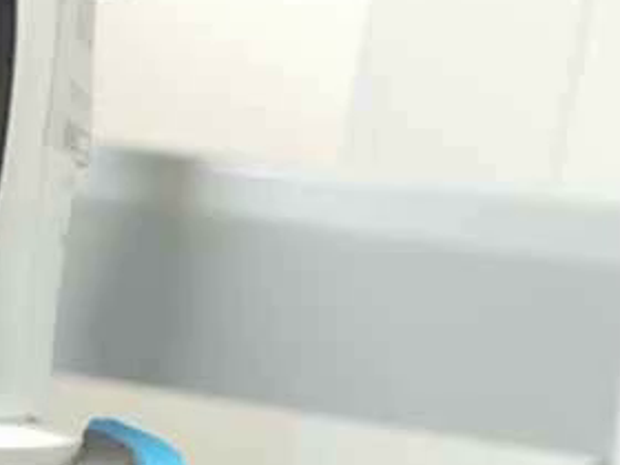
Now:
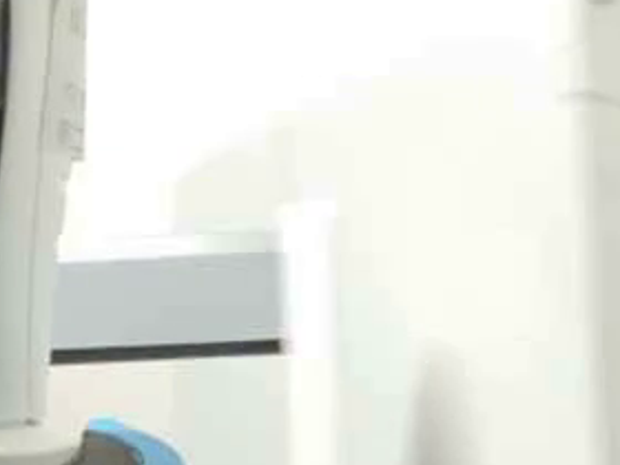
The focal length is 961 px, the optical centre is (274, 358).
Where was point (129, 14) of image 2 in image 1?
out of view
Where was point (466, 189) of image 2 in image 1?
out of view
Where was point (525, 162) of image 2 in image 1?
out of view
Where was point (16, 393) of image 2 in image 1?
moved
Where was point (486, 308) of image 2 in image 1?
out of view
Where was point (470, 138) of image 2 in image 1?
out of view
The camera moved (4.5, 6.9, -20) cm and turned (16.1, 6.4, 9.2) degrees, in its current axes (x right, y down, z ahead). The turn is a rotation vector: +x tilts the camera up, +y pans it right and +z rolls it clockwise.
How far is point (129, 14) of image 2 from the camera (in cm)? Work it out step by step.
In image 1: out of view, so can't triangulate
Estimated depth ~ 117.2 cm
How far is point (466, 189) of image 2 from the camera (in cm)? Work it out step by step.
In image 1: out of view, so can't triangulate
Estimated depth ~ 40.8 cm
